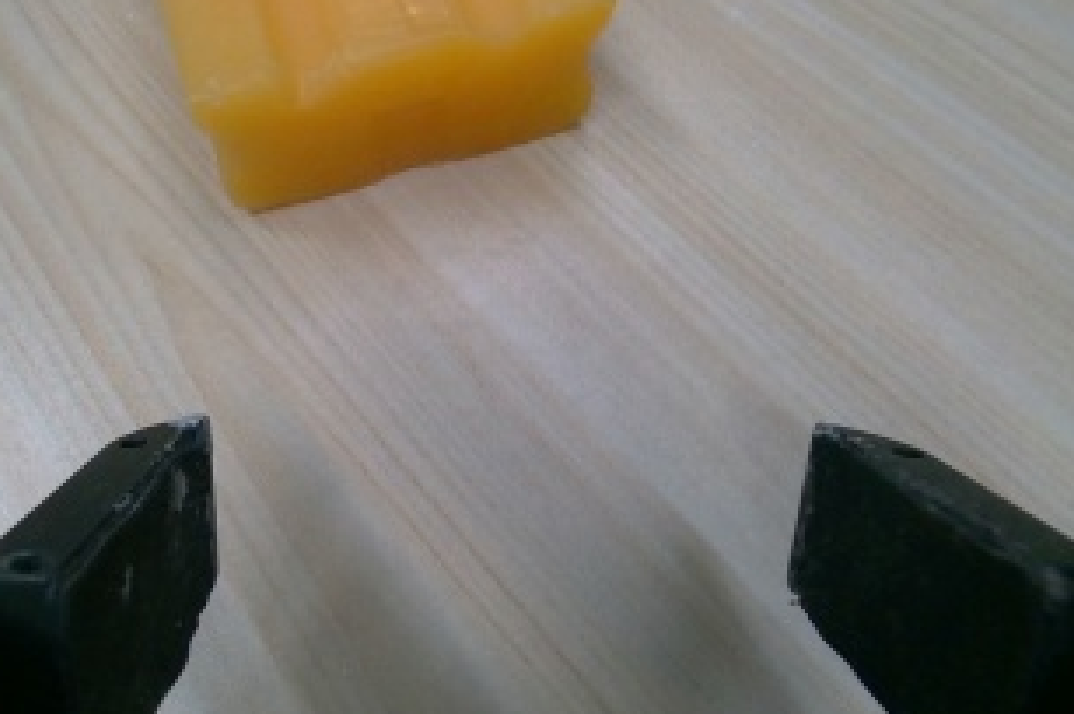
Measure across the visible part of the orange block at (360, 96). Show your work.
Physical size: about 7.1 cm
Endpoints: (190, 96), (589, 96)
Size in the image = 589 - 190 = 399 px
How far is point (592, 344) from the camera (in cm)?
13.5
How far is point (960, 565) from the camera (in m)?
0.067
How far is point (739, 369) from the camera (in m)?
0.133
